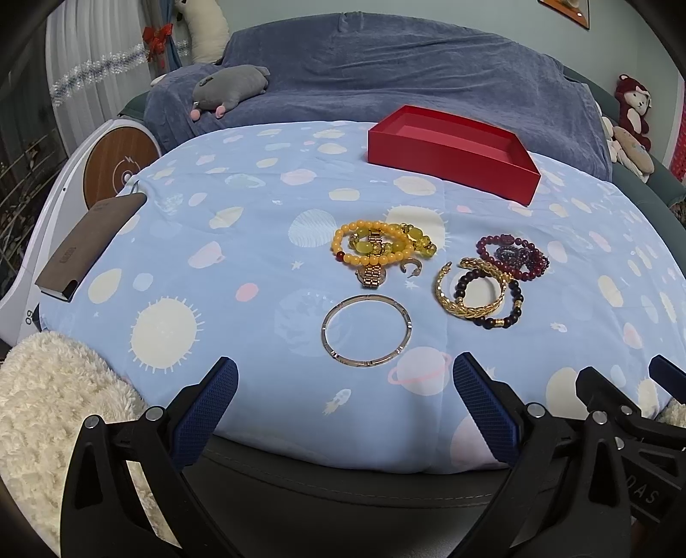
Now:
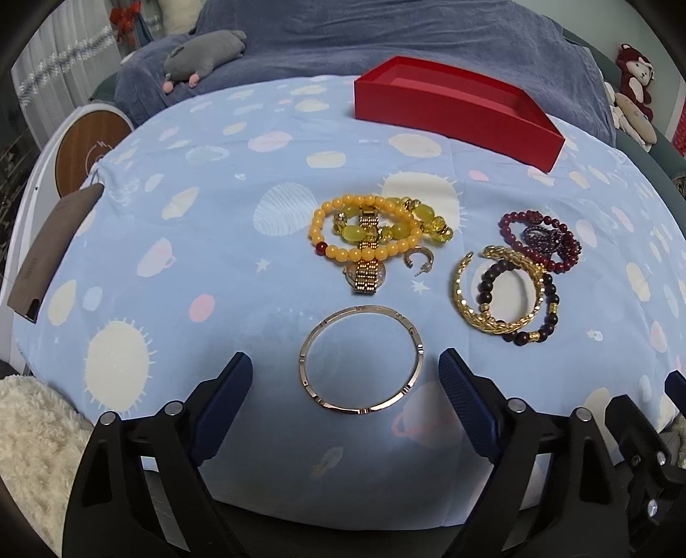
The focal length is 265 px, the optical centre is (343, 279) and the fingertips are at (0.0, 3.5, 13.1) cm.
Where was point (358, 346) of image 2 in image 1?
[365, 321]
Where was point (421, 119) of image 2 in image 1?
[421, 164]
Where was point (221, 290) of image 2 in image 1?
[262, 281]
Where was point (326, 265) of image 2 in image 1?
[343, 268]
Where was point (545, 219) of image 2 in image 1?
[516, 241]
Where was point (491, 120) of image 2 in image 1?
[479, 164]
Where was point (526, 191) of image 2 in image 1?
[504, 220]
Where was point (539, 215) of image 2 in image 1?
[511, 238]
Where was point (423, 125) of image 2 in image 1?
[423, 169]
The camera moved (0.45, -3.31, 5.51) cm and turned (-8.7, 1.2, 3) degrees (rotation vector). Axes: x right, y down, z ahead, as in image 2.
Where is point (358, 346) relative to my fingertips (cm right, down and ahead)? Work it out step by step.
In image 1: (365, 321)
Lens distortion: small
Without the rotation = (365, 321) rotated by (8.7, -1.2, -3) degrees = (360, 279)
Parallax in y = 279 - 346 = -67 px
Pixels from centre = 279 - 279 = 0 px
Depth = (focal length * move down - pixels from centre * move ahead) / parallax = (265 * (-3.31) - 0 * 5.51) / (-67) = (-877.15 - 0) / (-67) = -877.15 / (-67) = 13.1 cm
Right of the camera = (x - centre x) * depth / focal length = (358 - 343) * 13.1 / 265 = 0.7 cm
Down from the camera = (y - centre y) * depth / focal length = (346 - 279) * 13.1 / 265 = 3.3 cm
Offset = (right, down, depth) - fingertips = (0.7, 3.3, 13.1) - (0.0, 3.5, 13.1) = (0.7, -0.2, 0.0) cm
Is that point where the fingertips would close? yes
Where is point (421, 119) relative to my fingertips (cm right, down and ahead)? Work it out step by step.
In image 1: (421, 164)
Lens distortion: too large to triangulate
Estimated depth: about 24.0 cm
Right of the camera: about 8.4 cm
Down from the camera: about -17.2 cm
Offset = (right, down, depth) - fingertips = (8.4, -17.2, 24.0) - (0.0, 3.5, 13.1) = (8.4, -20.7, 10.9) cm
Is that point where the fingertips would close? no
